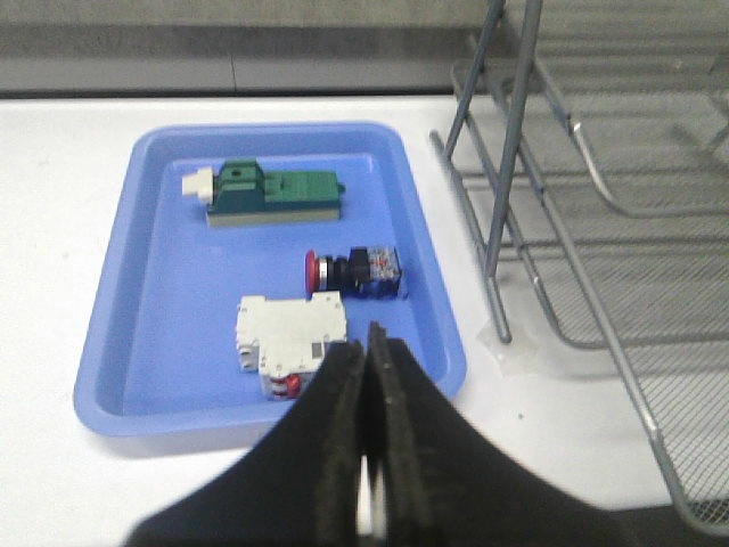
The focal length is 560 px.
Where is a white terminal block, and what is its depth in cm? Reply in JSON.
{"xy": [198, 182], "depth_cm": 49.2}
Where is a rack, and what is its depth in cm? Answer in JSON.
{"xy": [627, 267], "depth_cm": 48.1}
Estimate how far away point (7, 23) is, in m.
0.571
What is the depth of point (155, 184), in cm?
53.2
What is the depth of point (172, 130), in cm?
55.7
